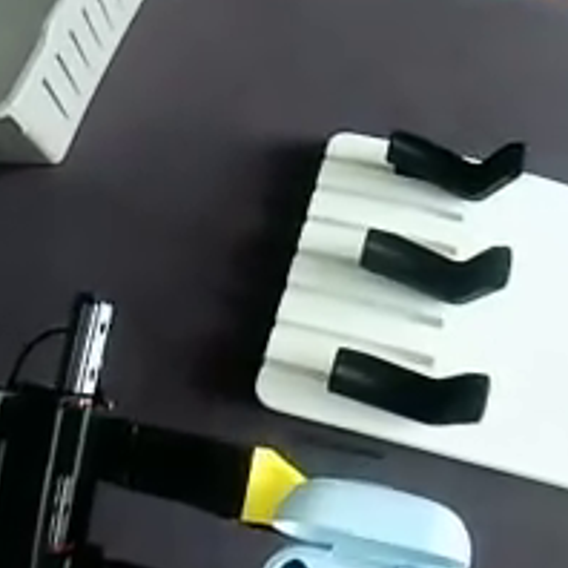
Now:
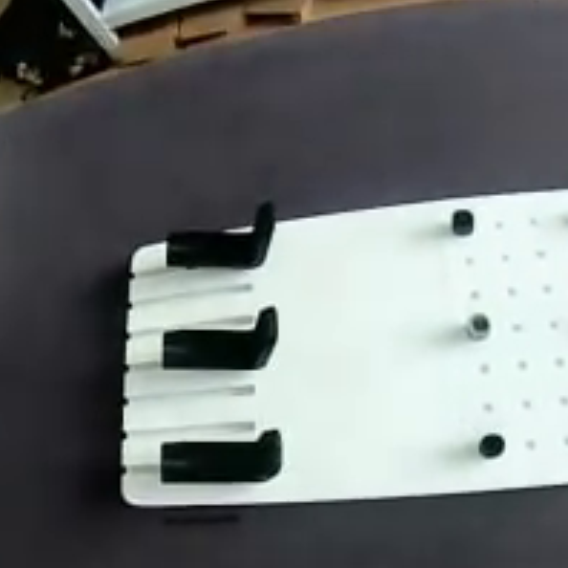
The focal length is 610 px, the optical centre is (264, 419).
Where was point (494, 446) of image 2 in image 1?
out of view
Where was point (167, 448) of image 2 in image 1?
[346, 355]
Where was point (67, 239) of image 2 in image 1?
[246, 95]
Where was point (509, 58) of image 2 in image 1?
out of view
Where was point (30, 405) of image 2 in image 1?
[153, 256]
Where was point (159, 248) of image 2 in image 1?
[372, 141]
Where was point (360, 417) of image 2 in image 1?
[541, 392]
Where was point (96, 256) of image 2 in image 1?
[273, 125]
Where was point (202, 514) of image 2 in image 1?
[337, 439]
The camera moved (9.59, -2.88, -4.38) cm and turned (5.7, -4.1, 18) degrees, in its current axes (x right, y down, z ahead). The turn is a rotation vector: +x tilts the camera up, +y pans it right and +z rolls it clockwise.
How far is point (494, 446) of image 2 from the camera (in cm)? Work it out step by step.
Same point in image 1: out of view, so can't triangulate
Estimated depth ≈ 27.4 cm
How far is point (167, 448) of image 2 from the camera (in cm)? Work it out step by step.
Same point in image 1: (346, 355)
Lens distortion: small
Corrected for the turn = (346, 355) rotated by (-5.7, 4.1, -18) degrees = (375, 386)
Parallax in x = 375 - 167 = 208 px
Pixels from centre = 375 - 264 = 111 px
Depth = (focal length * move right - pixels from centre * move ahead) / parallax = (610 * 9.59 - 111 * (-4.38)) / 208 = (5849.9 - (-486.18)) / 208 = 6336.08 / 208 = 30.5 cm
